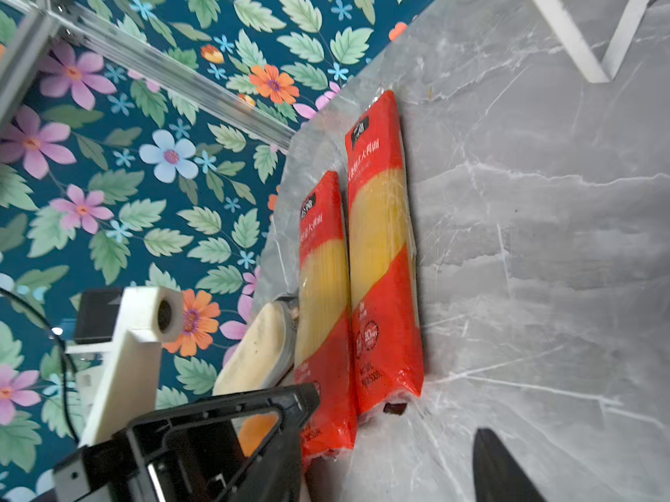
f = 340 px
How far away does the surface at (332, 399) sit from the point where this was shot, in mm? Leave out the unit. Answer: 278
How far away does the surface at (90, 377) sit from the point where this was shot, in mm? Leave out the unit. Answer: 218
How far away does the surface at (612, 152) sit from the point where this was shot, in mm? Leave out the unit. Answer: 169
